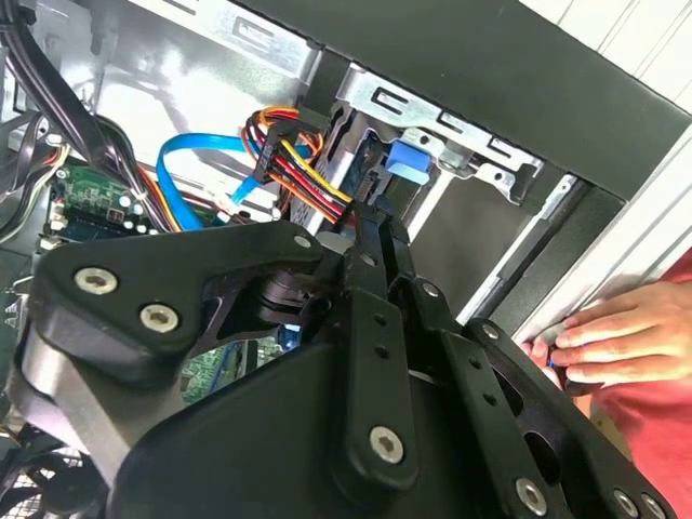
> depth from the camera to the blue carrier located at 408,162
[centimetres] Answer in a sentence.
The blue carrier located at 408,162 has a depth from the camera of 16.6 cm.
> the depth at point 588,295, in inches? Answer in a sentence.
In this image, the depth of point 588,295 is roughly 17.5 in.
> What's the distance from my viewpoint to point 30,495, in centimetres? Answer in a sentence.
In this image, the depth of point 30,495 is roughly 33.0 cm.
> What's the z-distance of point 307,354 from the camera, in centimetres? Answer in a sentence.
The camera is separated from point 307,354 by 8.4 cm.
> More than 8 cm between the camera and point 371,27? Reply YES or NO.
YES
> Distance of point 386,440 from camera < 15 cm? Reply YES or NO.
YES
